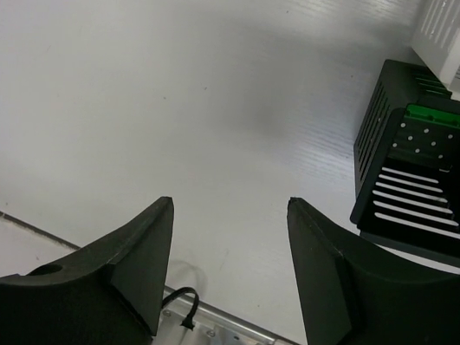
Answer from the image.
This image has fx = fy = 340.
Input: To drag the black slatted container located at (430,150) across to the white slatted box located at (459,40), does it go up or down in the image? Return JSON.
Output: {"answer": "up"}
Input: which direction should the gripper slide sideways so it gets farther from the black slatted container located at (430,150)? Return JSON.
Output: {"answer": "left"}
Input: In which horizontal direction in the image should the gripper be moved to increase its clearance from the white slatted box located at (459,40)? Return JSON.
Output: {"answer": "left"}
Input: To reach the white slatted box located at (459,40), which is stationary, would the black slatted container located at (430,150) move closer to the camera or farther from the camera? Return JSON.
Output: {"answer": "closer"}
